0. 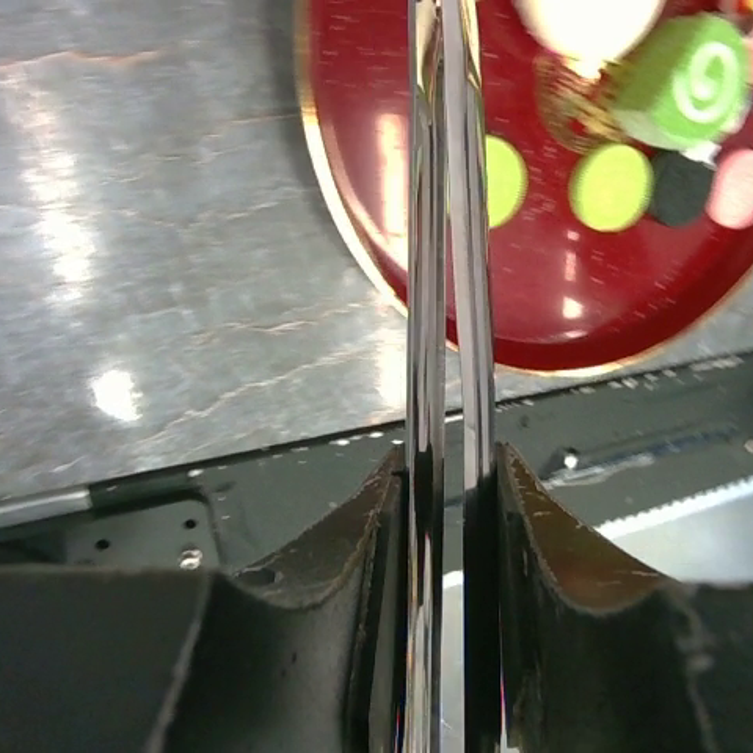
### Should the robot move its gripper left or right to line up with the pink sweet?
right

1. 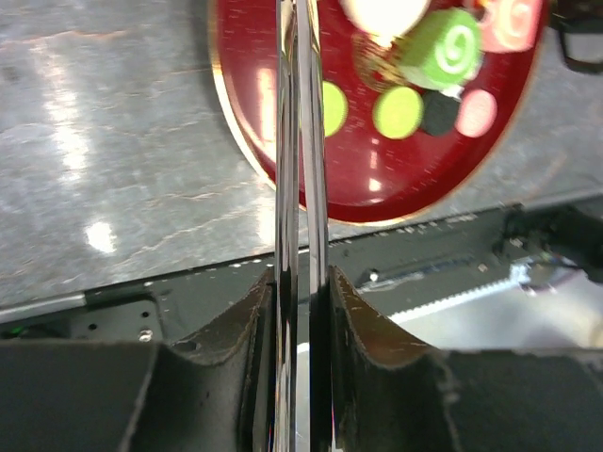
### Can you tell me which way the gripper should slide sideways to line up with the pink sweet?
right

